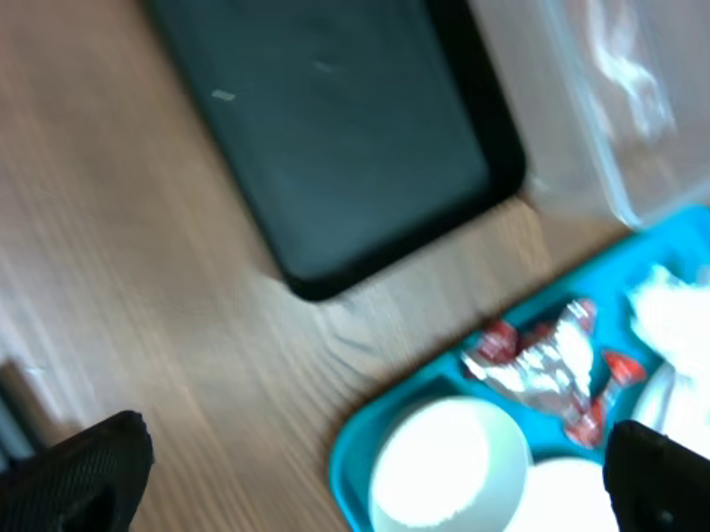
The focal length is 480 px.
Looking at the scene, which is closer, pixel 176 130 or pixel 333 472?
pixel 176 130

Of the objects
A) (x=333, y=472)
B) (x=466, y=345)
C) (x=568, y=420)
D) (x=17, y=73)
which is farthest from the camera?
(x=568, y=420)

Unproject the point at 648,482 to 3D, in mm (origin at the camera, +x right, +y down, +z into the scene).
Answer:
(50, 37, 78)

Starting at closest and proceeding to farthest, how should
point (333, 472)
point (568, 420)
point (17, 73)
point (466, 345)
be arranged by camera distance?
point (17, 73) < point (333, 472) < point (466, 345) < point (568, 420)

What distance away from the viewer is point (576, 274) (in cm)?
38.5

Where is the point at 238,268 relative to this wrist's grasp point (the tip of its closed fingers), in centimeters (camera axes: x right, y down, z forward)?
(-7.8, -3.3, 22.0)

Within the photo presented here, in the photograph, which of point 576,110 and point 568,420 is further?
point 568,420

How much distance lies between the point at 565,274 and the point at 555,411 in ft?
0.367

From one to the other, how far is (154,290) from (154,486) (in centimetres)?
12.6

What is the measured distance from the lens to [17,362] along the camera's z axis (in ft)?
0.933

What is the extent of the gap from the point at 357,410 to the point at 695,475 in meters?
0.292

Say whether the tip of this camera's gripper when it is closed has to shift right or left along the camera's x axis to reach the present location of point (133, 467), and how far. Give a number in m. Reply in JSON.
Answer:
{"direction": "left", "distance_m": 0.045}

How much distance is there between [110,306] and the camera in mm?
296

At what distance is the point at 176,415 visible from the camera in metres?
0.311

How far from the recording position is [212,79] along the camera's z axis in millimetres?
301

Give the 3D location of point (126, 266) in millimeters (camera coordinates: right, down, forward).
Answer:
(-138, 0, 297)

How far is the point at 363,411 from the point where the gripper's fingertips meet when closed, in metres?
0.255

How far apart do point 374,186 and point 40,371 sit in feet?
0.771

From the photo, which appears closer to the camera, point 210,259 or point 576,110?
point 576,110

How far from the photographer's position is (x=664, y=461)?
0.075 meters

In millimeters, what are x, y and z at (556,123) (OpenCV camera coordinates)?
(128, -90, 297)

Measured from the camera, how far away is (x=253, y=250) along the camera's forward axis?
317 mm

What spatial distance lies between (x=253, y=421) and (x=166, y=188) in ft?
0.531

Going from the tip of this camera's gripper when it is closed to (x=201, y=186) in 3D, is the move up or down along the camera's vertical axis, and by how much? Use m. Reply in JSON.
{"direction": "up", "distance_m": 0.083}

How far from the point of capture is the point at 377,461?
1.058 ft

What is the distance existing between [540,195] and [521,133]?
5.1 centimetres

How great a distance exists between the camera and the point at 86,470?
7.7cm
